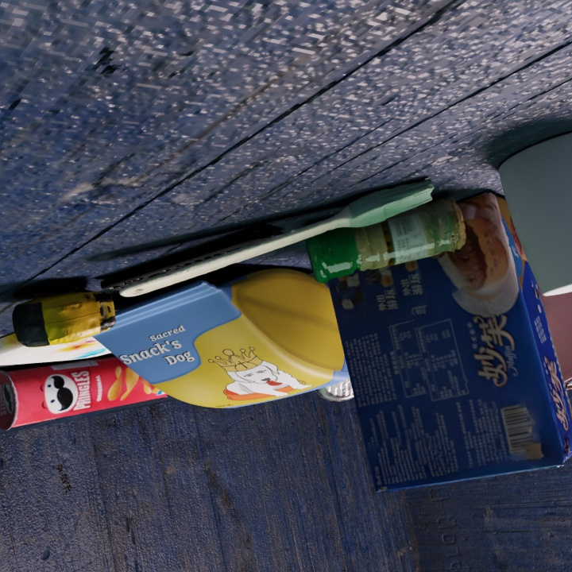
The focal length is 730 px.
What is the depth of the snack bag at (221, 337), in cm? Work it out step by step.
Edge pixels: (98, 340), (330, 293)
True size: about 21.4 cm
Size in pixels = sqrt((330 - 98)^2 + (340 - 293)^2) = 237 px
Distance from the camera = focal length * true size / size in pixels = 730 * 21.4 / 237 = 65.9 cm
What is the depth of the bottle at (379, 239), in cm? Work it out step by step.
Edge pixels: (310, 261), (464, 220)
True size: about 11.4 cm
Size in pixels = sqrt((464 - 310)^2 + (261 - 220)^2) = 159 px
Distance from the camera = focal length * true size / size in pixels = 730 * 11.4 / 159 = 52.3 cm
